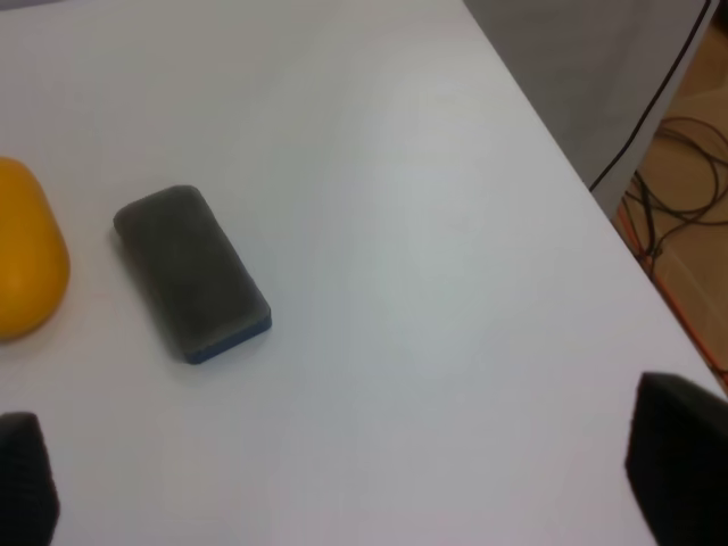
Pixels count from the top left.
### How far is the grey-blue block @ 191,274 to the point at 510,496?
18.9 cm

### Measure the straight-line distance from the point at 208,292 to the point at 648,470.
27.3 cm

